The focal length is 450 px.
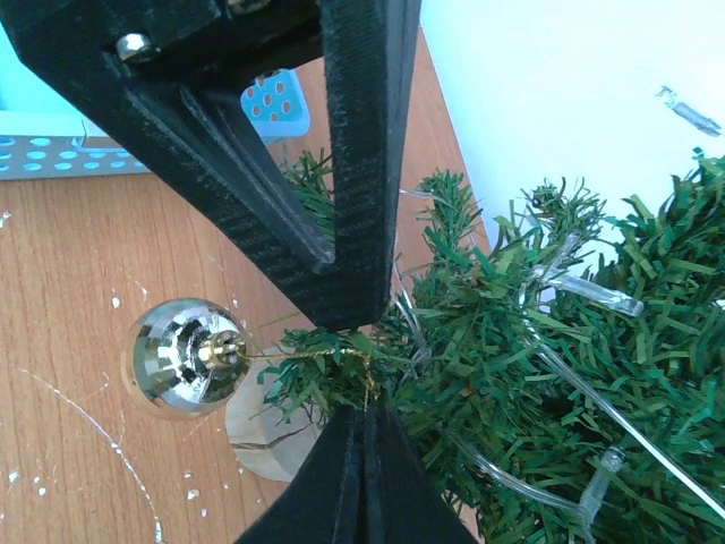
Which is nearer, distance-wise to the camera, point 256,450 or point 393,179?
point 393,179

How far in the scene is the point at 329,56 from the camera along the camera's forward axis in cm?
6.6

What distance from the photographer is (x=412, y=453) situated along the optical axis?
0.07m

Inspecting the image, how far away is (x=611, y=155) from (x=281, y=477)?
0.46 metres

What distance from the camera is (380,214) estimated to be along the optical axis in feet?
0.27

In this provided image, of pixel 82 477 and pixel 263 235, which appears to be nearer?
pixel 263 235

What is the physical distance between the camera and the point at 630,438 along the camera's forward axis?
116mm

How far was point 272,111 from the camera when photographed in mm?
315

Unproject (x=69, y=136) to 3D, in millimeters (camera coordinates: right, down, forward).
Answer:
(-135, -61, 202)

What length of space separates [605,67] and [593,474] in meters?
0.50

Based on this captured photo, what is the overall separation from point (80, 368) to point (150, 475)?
73 mm

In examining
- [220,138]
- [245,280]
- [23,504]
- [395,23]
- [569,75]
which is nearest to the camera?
[395,23]

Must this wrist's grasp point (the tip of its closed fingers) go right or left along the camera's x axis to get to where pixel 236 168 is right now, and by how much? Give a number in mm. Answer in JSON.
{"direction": "left", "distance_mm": 27}

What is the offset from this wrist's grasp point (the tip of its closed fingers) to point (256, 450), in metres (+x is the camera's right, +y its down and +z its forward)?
(-0.065, 0.076, 0.171)

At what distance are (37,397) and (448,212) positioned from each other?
24.5 centimetres

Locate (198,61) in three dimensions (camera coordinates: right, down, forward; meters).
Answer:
(-0.030, -0.038, 0.080)

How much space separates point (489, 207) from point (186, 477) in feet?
1.57

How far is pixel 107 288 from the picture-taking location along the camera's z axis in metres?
0.27

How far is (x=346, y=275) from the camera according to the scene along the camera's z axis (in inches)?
3.47

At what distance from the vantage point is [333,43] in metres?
0.07

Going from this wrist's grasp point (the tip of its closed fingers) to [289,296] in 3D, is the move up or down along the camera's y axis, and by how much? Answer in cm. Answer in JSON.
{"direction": "up", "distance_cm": 2.7}

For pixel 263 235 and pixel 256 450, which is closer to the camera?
pixel 263 235

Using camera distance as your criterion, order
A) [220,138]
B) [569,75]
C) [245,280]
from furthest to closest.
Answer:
1. [569,75]
2. [245,280]
3. [220,138]

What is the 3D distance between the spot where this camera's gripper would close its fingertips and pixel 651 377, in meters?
0.08

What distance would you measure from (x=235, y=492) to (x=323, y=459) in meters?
0.26

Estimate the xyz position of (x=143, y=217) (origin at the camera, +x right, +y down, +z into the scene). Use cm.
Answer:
(-14.7, -3.5, 29.5)

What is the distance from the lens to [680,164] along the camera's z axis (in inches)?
17.36
